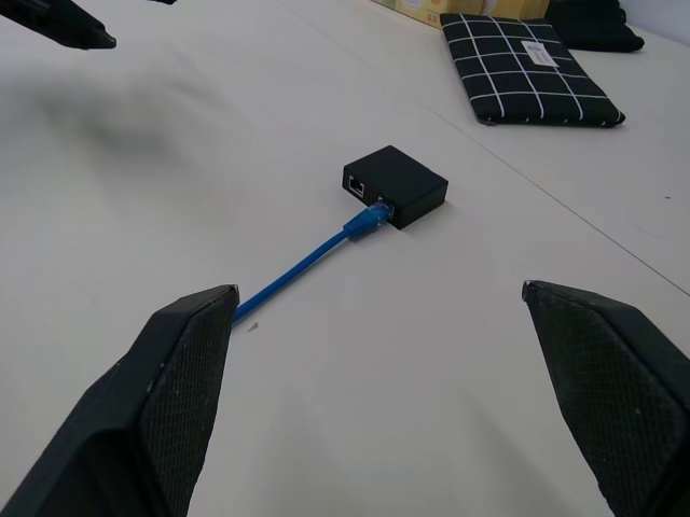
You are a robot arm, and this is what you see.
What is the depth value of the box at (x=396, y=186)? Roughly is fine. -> Roughly 26 centimetres.
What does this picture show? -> It shows a gripper's two dark fingers over a white surface, with a small black box attached to a blue network cable between and beyond them, and folded black fabric items in the background.
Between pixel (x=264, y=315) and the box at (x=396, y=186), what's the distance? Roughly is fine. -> Roughly 11 centimetres.
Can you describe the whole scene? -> A small black box with a blue network cable plugged into it sits on a white surface, and an empty port is visible beside the plugged-in one. Behind it are a folded black cloth item with a white grid pattern, a plain black folded item and part of something yellowish. Two dark textured gripper fingers reach in from the bottom left and right, and another dark object is partly visible at the top left.
